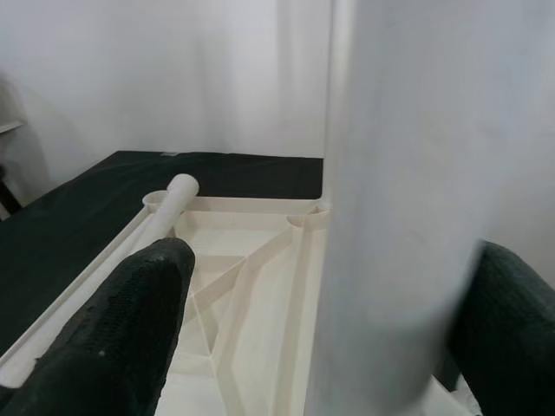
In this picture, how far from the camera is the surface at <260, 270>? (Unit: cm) About 42.0 cm.
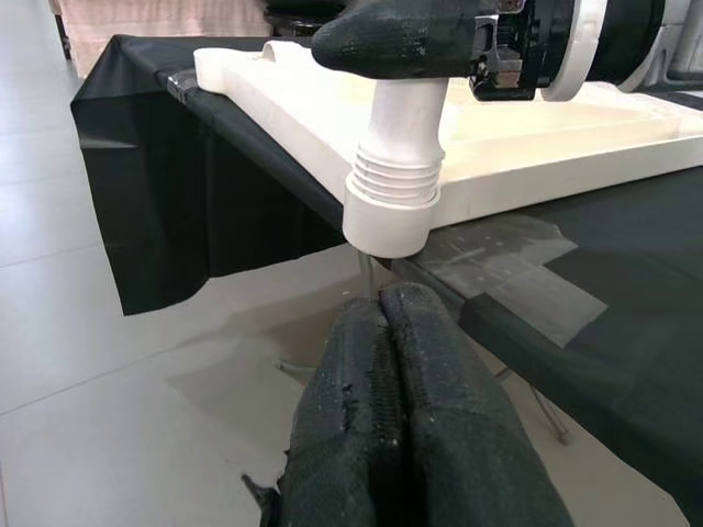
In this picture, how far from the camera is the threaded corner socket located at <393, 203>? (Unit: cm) About 25.5 cm.
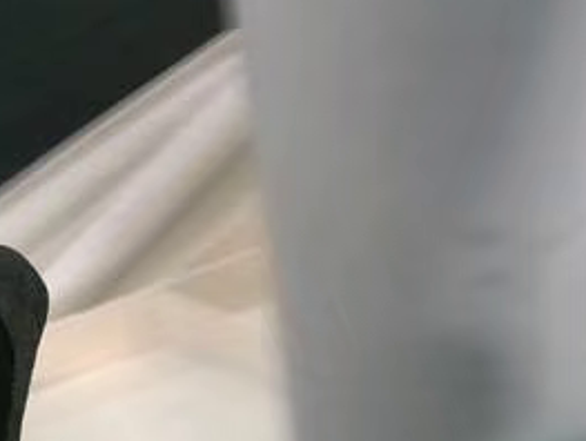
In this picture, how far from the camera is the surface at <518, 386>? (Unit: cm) About 6.4 cm.
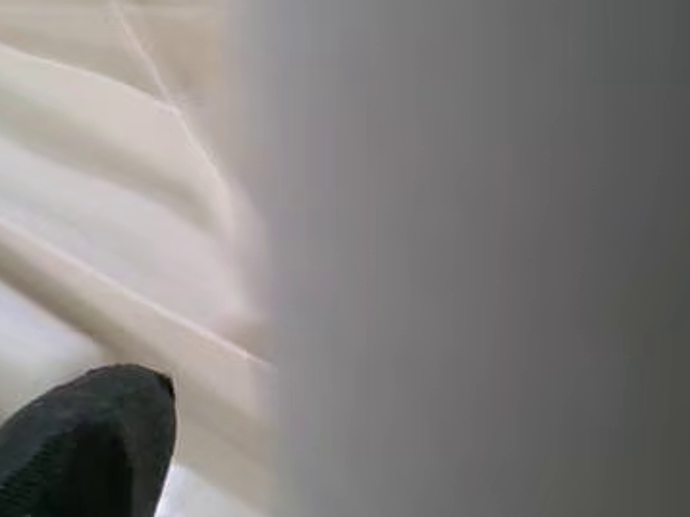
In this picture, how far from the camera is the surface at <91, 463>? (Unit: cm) About 7.4 cm.
